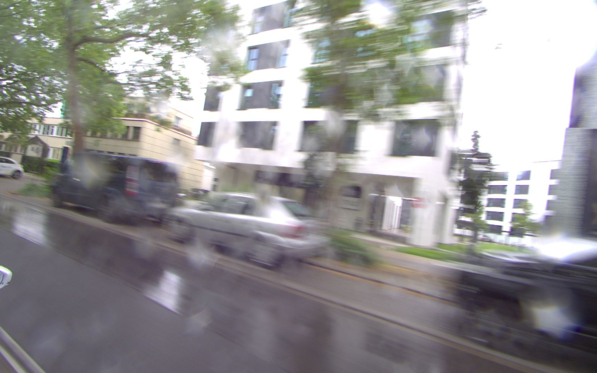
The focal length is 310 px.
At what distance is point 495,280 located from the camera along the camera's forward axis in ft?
12.4

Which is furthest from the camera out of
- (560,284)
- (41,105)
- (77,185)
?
(41,105)

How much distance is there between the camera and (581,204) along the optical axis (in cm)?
1360

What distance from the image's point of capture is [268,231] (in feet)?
20.4

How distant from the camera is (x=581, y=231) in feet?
44.3

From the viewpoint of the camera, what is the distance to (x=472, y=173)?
1274 cm

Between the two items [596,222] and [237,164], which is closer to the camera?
[596,222]

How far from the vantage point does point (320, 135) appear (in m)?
17.2

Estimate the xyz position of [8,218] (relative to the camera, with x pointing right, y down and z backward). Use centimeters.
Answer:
(-736, 58, -774)

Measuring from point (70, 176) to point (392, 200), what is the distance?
35016 millimetres

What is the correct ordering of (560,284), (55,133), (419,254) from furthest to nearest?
(55,133) > (419,254) > (560,284)

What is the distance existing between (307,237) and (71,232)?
18.1ft

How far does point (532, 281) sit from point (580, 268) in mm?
495

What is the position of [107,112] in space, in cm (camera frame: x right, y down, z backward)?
(-1576, -651, -2515)

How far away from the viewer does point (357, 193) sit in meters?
22.0

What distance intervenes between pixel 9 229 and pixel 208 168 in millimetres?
42722

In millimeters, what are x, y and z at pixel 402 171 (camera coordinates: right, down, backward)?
(5938, -1292, -17772)

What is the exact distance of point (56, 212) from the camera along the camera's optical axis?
975cm

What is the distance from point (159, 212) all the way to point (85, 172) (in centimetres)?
293

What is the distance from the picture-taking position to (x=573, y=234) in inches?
535

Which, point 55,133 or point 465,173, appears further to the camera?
point 55,133

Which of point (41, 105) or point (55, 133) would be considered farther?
point (55, 133)

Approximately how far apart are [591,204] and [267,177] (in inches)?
810
